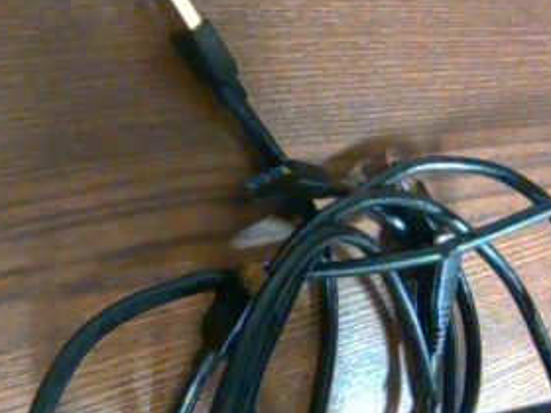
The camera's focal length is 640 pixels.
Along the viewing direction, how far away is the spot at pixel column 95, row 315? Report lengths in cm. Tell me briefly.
The z-distance from the camera to the spot at pixel column 95, row 315 is 16.7cm.

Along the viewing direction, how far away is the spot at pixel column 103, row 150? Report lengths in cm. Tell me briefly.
The z-distance from the camera to the spot at pixel column 103, row 150 is 17.5cm.

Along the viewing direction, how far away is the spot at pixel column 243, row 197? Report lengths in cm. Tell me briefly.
The z-distance from the camera to the spot at pixel column 243, row 197 is 20.6cm.

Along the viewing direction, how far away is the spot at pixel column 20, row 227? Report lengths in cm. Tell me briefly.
The z-distance from the camera to the spot at pixel column 20, row 227 is 15.8cm.

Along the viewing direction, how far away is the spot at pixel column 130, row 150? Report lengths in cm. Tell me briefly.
The z-distance from the camera to the spot at pixel column 130, row 150 is 18.1cm.

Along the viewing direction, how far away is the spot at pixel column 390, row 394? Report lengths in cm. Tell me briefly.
The z-distance from the camera to the spot at pixel column 390, row 394 is 24.7cm.

